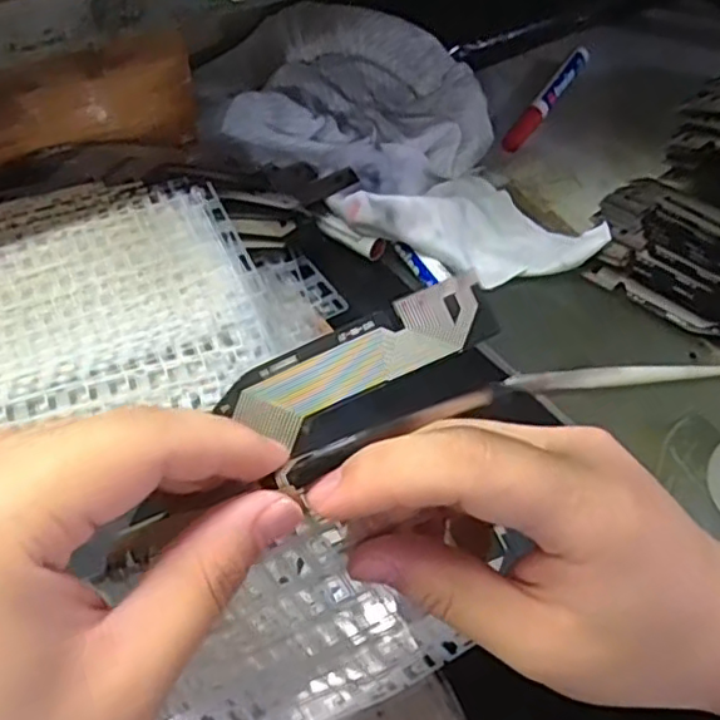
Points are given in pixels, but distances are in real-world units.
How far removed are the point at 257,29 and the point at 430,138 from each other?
0.688 ft

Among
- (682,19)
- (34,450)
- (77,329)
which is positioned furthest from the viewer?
(682,19)

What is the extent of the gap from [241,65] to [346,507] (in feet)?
1.598

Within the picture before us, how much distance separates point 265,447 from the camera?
184 millimetres

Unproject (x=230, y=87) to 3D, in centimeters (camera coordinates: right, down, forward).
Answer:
(-10.0, -21.0, 56.2)

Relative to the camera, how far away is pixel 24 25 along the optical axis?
0.259 m

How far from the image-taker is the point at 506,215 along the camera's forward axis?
0.476 metres

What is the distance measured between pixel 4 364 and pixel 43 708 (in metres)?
0.194

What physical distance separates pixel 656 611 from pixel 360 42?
467 millimetres

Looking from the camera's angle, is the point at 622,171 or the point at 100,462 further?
the point at 622,171

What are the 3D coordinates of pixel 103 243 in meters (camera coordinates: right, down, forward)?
(-0.119, -0.054, 0.338)

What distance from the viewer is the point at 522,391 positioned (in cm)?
38.7

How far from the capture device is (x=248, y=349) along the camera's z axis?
32.7 centimetres

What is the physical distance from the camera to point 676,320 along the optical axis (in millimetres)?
418

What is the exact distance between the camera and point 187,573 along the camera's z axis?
16.8 centimetres

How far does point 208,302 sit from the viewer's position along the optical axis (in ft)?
1.076

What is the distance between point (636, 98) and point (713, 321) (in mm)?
256

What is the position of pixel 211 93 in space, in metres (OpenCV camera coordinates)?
(-0.113, -0.203, 0.557)

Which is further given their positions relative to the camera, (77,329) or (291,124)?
(291,124)

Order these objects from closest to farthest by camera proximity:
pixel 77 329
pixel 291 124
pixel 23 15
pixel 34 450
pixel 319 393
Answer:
pixel 34 450, pixel 319 393, pixel 23 15, pixel 77 329, pixel 291 124

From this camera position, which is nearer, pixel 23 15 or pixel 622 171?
pixel 23 15

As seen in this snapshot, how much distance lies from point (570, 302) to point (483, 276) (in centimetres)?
5.3

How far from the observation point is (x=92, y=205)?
350 mm
